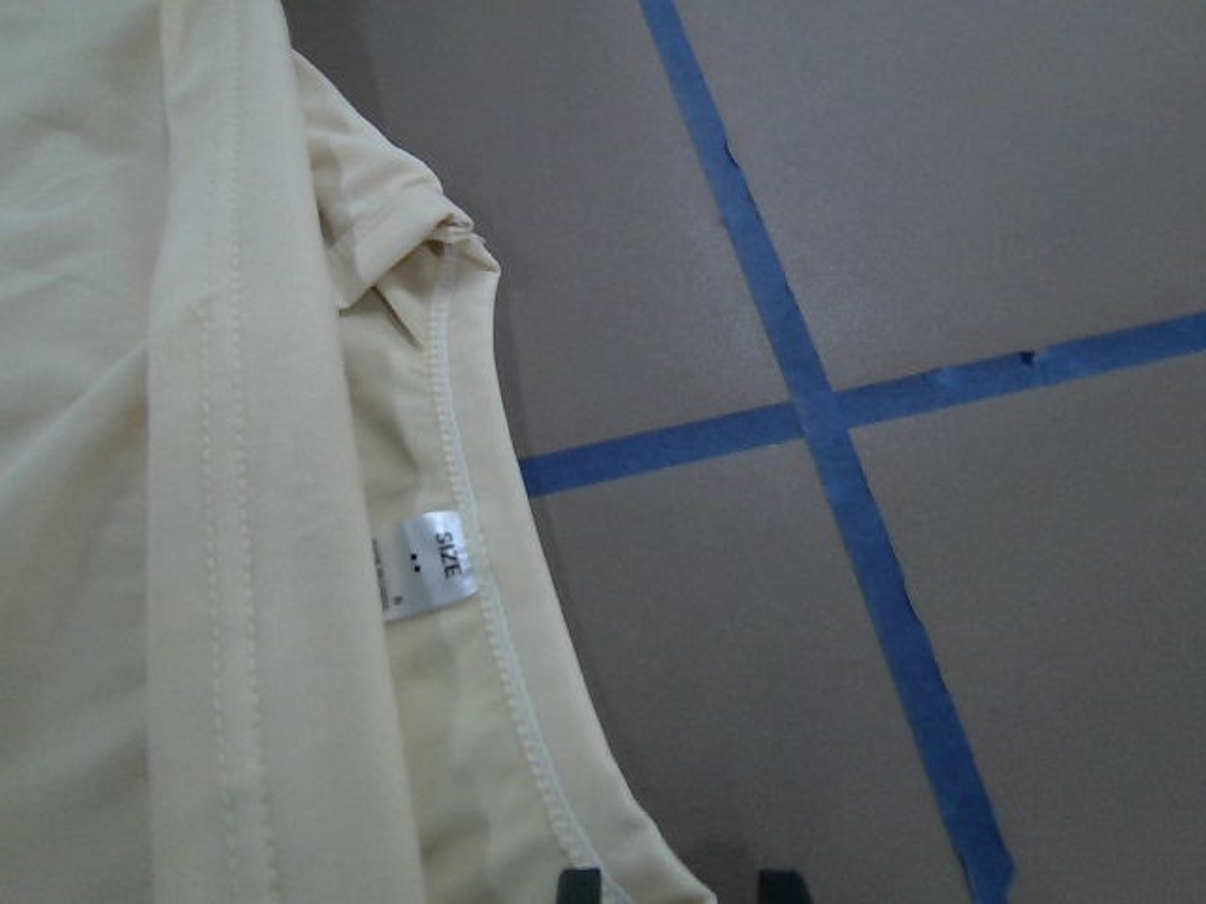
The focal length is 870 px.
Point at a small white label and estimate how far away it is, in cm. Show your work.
Location: (430, 562)
Endpoints: (413, 517), (432, 611)
Size in pixels = √((432 − 413)² + (611 − 517)²) = 96 px
True size ≈ 2.1 cm
Depth = focal length × true size / size in pixels = 870 × 2.1 / 96 = 19.0 cm
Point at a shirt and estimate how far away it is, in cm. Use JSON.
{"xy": [114, 473], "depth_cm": 19.4}
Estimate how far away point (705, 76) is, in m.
0.252
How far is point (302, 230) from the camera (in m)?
0.206
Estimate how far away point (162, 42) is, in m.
0.240
